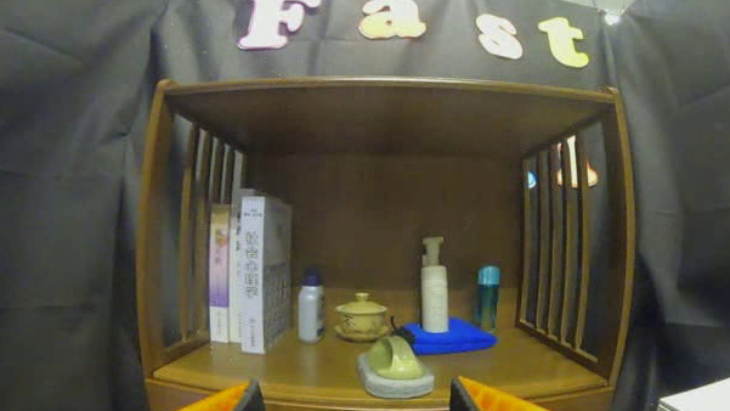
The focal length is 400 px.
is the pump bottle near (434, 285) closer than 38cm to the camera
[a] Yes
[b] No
b
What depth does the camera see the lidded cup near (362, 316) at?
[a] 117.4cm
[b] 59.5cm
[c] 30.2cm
b
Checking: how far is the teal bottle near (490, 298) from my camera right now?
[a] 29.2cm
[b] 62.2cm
b
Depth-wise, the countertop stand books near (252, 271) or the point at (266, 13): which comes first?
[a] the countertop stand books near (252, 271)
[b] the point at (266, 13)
a
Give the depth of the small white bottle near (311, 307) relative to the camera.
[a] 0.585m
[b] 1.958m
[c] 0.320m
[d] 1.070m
a
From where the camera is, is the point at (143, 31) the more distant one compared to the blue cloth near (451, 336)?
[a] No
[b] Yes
b
